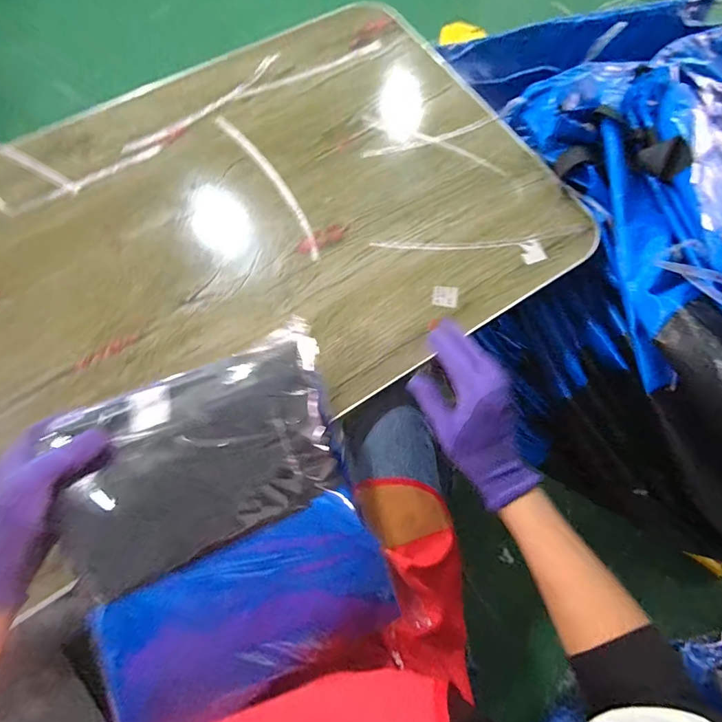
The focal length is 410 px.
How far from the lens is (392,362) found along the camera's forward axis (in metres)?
0.496

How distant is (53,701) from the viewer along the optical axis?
637 mm

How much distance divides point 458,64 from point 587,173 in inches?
15.62

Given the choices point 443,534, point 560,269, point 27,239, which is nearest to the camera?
point 443,534

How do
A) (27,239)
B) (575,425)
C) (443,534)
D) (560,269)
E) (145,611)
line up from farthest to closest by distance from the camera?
(575,425) → (27,239) → (560,269) → (443,534) → (145,611)

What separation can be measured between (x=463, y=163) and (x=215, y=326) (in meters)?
0.412

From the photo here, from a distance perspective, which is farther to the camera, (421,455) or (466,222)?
(466,222)

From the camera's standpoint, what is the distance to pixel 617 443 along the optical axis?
23.47 inches

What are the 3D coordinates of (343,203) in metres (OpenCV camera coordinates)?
(-0.020, -0.219, 0.569)

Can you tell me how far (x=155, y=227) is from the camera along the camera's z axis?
571mm

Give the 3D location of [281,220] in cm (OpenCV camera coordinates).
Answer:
(-10.3, -19.0, 55.8)

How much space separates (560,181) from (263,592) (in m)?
0.609

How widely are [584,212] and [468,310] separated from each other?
22.7 cm

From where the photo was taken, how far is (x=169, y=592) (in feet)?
1.135

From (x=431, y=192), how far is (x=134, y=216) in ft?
1.341

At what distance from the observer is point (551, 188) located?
0.558 metres

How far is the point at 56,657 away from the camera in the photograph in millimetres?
647

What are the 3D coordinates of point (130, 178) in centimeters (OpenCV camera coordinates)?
(-31.9, -25.8, 59.7)

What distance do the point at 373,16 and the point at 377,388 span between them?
654 millimetres

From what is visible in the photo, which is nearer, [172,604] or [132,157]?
[172,604]

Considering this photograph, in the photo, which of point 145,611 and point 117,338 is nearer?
point 145,611

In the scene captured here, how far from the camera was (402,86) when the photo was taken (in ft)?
2.080

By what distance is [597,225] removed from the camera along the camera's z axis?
0.529 metres
